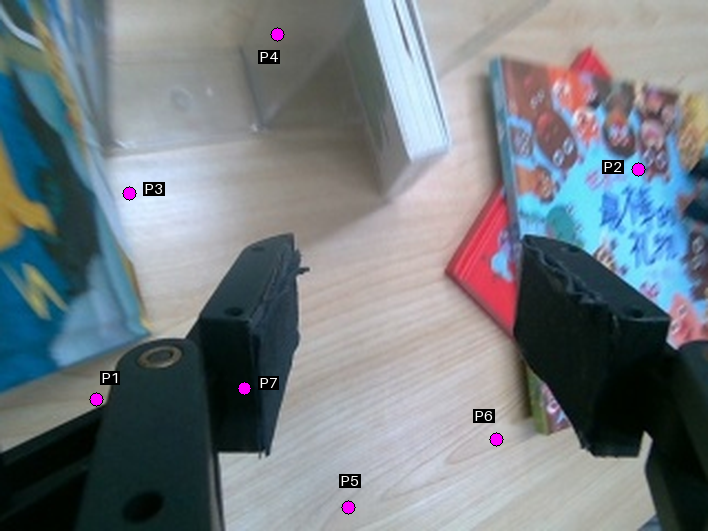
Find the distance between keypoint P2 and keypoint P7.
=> 16in
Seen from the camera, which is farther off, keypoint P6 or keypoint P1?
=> keypoint P6
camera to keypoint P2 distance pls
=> 15in
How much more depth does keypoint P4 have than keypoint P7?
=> 6in
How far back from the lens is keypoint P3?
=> 9in
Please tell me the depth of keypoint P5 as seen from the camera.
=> 10in
